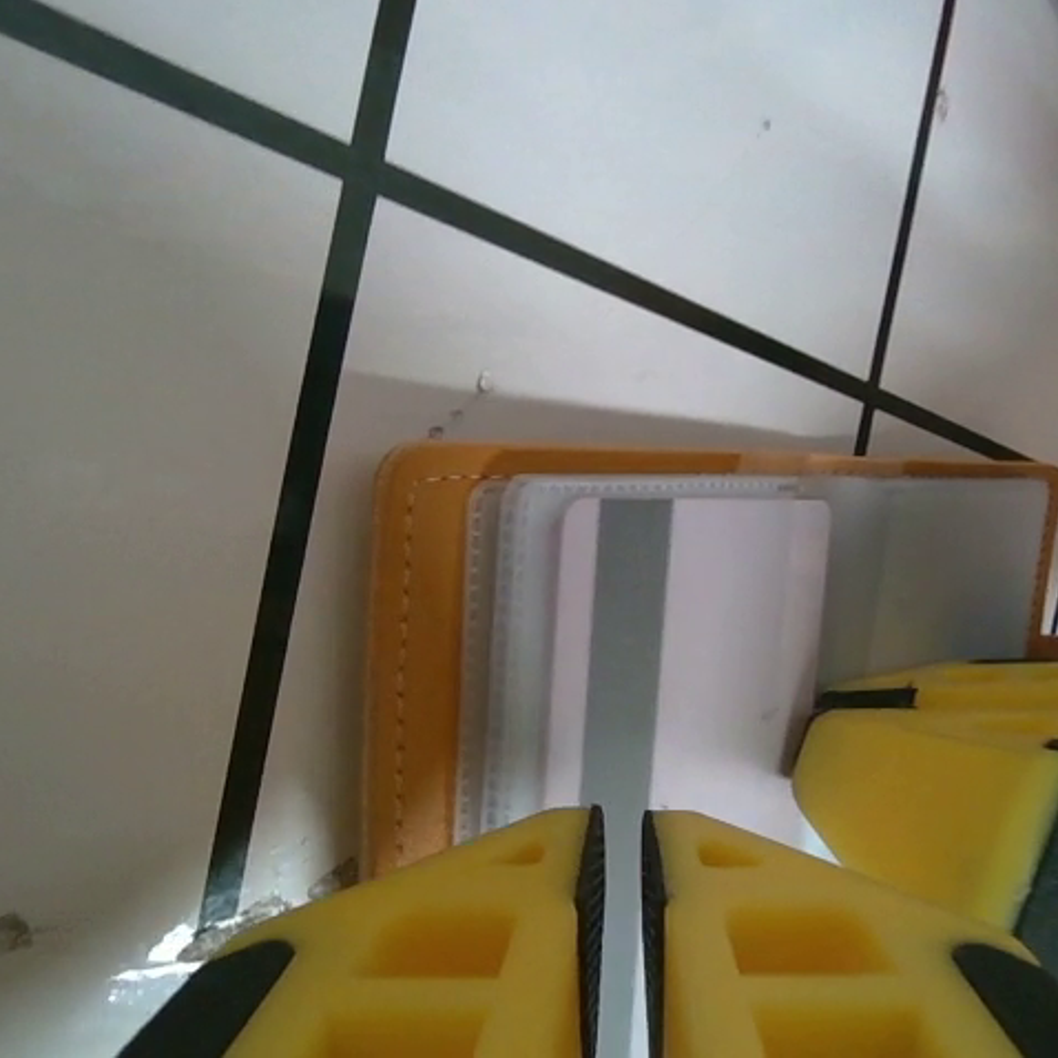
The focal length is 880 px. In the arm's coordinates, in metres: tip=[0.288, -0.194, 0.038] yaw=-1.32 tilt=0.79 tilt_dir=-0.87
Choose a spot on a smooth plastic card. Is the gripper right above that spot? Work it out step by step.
Smooth plastic card: pixel (727, 638)
Spot straight below the gripper: (540, 804)
Offset right in the picture ≈ 0.032 m
Offset up in the picture ≈ 0.015 m
Picture right, in the arm's axes = (cos(yaw), sin(yaw)) = (cos(-1.32), sin(-1.32)) = (0.248, -0.969)
Picture up, in the arm's axes = (-sin(yaw), cos(yaw)) = (0.969, 0.248)
Move = offset right × picture right + offset up × picture up = 0.032 × (0.248, -0.969) + 0.015 × (0.969, 0.248) = (0.022, -0.027) m
Goal = tip + move = (0.288, -0.194) + (0.022, -0.027) = (0.310, -0.221) m
Length of the move = √(0.022² + (-0.027)²) = 0.035 m
Lined up (within 0.02 m)? 0.035 ≥ 0.02, so no
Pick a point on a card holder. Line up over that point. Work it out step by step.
Card holder: pixel (421, 660)
Spot straight below the gripper: (540, 804)
Offset right in the picture ≈ -0.012 m
Offset up in the picture ≈ 0.019 m
Picture right, in the arm's axes = (cos(yaw), sin(yaw)) = (cos(-1.32), sin(-1.32)) = (0.248, -0.969)
Picture up, in the arm's axes = (-sin(yaw), cos(yaw)) = (0.969, 0.248)
Move = offset right × picture right + offset up × picture up = -0.012 × (0.248, -0.969) + 0.019 × (0.969, 0.248) = (0.015, 0.016) m
Goal = tip + move = (0.288, -0.194) + (0.015, 0.016) = (0.303, -0.178) m
Length of the move = √(0.015² + 0.016²) = 0.022 m
Lined up before the move (within 0.02 m)? 0.022 ≥ 0.02, so no
